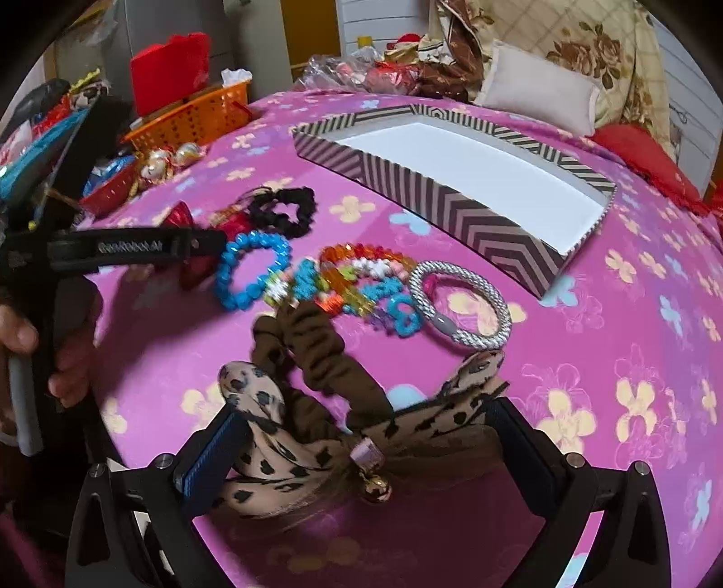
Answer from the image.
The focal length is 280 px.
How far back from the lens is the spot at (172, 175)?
0.392 meters
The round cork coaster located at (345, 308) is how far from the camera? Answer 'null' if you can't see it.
null
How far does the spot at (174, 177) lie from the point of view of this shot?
0.383 meters
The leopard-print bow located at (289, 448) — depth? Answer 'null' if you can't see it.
0.087 meters
